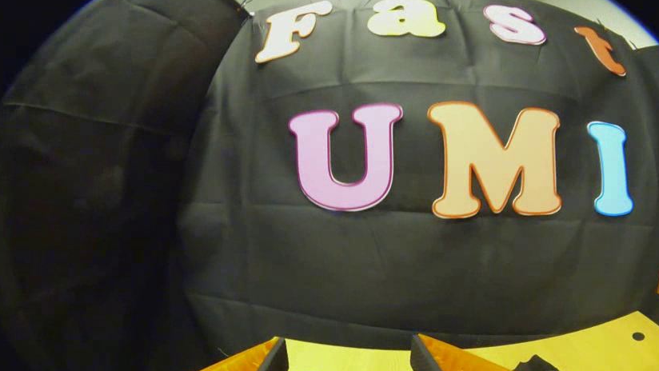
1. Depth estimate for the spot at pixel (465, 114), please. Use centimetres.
51.7cm
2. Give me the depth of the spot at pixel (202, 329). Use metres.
0.661m
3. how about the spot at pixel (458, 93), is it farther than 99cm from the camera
no
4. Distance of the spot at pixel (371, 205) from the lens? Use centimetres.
60.0cm
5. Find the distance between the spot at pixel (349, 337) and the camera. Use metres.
0.571m
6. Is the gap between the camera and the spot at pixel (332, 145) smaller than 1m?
yes
